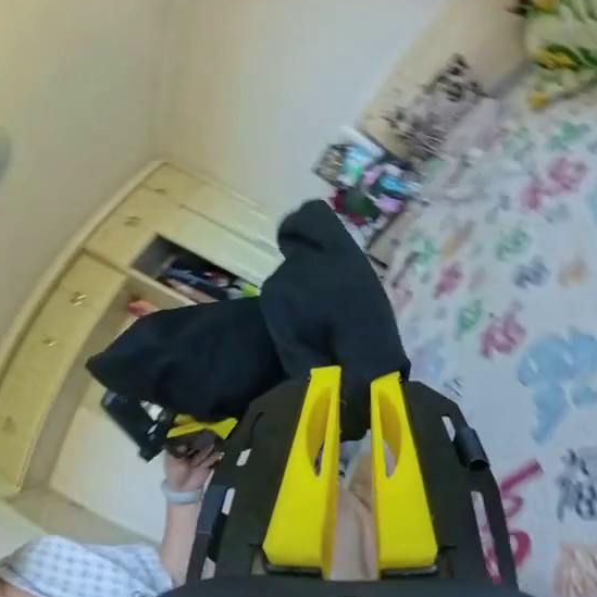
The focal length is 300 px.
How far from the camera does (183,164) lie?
3.836m

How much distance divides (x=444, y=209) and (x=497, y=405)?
47.46 inches

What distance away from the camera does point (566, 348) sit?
0.353 metres

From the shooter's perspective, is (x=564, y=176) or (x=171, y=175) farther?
(x=171, y=175)

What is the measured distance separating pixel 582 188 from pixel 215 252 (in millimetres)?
3333

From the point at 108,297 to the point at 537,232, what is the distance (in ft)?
11.965

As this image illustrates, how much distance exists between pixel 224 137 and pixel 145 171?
4.194ft

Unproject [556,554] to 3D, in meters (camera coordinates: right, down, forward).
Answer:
(0.294, 0.280, 0.178)

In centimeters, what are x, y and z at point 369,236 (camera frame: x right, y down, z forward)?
(62.3, -58.1, 276.4)

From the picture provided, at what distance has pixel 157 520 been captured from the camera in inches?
101.88

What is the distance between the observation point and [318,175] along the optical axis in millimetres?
3101

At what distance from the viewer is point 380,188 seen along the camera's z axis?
2.375m

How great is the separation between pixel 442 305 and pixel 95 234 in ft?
12.736

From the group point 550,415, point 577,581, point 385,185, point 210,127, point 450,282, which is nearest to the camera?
point 577,581

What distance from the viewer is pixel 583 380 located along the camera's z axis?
11.54 inches

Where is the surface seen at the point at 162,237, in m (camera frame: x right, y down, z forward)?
(-1.571, -0.750, 3.458)

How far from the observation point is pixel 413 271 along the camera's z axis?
1287mm

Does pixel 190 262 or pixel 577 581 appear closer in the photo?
pixel 577 581

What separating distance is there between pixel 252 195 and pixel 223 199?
1.182 ft

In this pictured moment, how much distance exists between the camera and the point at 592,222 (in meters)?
0.424

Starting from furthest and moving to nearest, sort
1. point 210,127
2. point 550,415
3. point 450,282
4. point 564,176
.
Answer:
point 210,127, point 450,282, point 564,176, point 550,415

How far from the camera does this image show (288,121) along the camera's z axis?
2.835 metres
